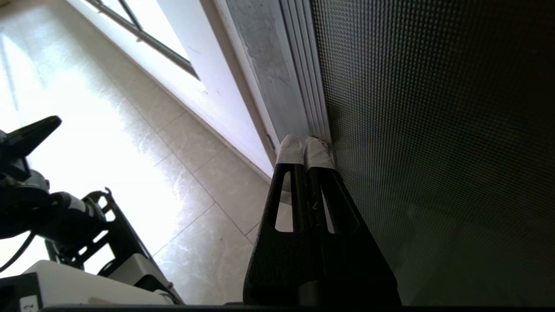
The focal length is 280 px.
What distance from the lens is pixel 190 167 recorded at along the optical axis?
6.182 ft

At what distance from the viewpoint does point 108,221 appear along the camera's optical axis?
589 mm

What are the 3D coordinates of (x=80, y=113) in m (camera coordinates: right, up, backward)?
(-1.888, 0.410, -2.667)

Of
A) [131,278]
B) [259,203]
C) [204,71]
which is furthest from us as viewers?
[259,203]

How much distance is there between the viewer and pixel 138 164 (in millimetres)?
2048

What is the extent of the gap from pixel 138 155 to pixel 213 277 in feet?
3.893

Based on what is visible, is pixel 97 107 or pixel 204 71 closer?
pixel 204 71

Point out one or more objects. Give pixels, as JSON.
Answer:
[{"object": "window", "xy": [143, 30]}]

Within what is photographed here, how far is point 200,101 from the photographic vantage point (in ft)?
5.448

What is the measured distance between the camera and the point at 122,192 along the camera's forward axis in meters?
1.922

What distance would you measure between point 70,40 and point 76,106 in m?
1.805

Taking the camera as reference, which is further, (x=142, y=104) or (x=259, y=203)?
(x=142, y=104)

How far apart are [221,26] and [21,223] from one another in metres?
0.665

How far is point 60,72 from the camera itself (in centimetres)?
333.2

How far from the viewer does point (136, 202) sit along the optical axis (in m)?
1.832

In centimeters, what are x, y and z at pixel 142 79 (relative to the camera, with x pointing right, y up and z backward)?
(-133.2, 75.4, -273.8)

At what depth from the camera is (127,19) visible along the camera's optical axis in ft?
7.424

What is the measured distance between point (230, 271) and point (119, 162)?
51.63 inches
